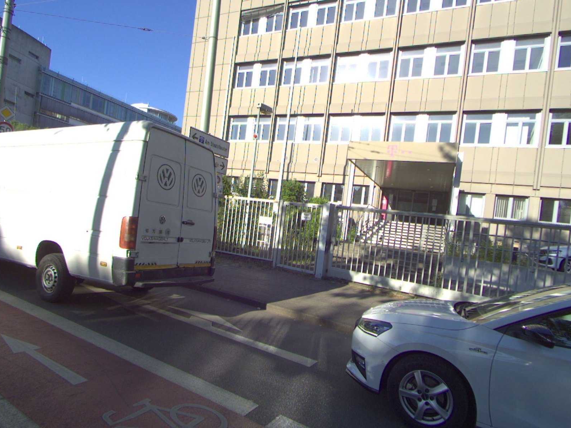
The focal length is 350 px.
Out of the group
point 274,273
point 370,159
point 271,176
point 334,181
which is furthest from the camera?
point 271,176

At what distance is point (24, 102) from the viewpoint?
56.2 metres

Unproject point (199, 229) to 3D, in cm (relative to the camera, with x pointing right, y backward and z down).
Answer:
(-136, -551, 24)

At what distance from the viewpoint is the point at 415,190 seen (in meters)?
25.5

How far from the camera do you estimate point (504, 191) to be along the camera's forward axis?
23.1 metres

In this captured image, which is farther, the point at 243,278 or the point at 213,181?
the point at 243,278

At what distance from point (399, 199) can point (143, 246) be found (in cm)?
2385

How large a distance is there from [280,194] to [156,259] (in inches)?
663

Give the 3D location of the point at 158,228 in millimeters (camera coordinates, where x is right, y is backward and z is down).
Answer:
(-1734, -4711, 196)

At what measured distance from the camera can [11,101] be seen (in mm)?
53876

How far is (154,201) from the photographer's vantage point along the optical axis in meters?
4.66

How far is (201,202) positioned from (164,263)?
113cm

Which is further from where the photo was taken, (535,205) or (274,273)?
(535,205)

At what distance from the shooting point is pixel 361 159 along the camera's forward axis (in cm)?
1688

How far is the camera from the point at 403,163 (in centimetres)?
1671

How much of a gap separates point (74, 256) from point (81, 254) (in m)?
0.15

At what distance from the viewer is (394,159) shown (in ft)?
53.6

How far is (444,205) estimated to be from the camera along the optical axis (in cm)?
2463

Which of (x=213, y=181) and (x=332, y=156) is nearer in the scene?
(x=213, y=181)

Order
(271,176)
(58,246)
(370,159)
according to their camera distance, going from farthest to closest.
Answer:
(271,176) > (370,159) > (58,246)

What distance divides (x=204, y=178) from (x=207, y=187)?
16 cm

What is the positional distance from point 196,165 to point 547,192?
2416 cm

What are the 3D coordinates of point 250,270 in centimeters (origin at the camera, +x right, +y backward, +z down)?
(-99, -984, 153)
